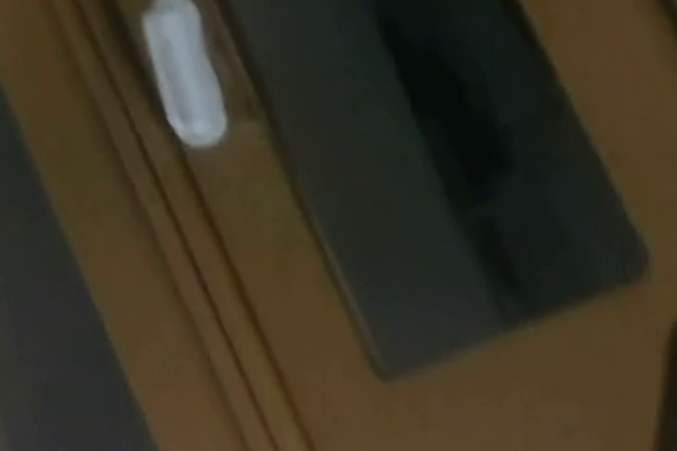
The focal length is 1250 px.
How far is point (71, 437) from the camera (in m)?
0.36
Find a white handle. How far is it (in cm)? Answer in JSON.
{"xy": [173, 23], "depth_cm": 32.2}
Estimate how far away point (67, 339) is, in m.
0.36
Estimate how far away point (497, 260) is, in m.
0.29
